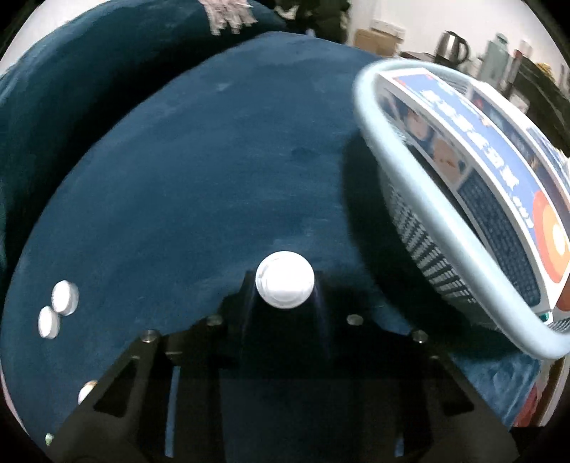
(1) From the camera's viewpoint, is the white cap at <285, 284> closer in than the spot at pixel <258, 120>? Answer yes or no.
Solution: Yes.
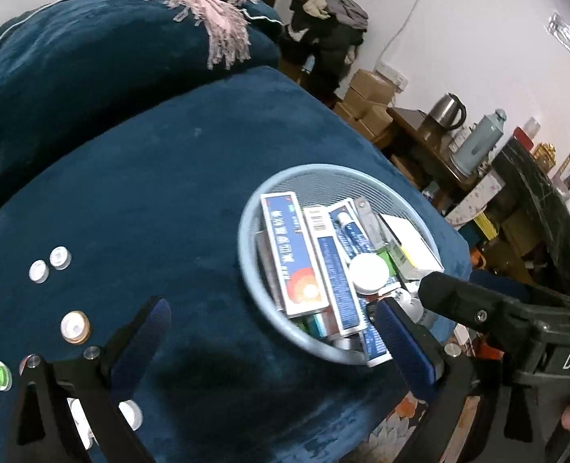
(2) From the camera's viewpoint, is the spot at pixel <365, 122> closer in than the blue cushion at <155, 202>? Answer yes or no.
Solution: No.
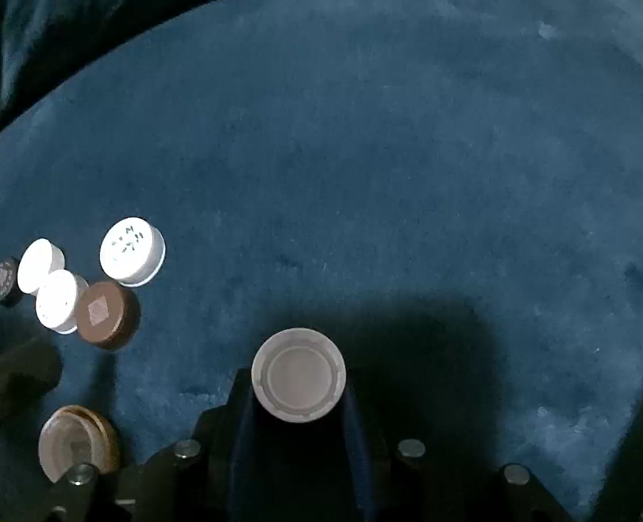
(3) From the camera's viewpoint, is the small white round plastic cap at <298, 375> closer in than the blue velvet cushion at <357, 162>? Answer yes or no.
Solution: Yes.
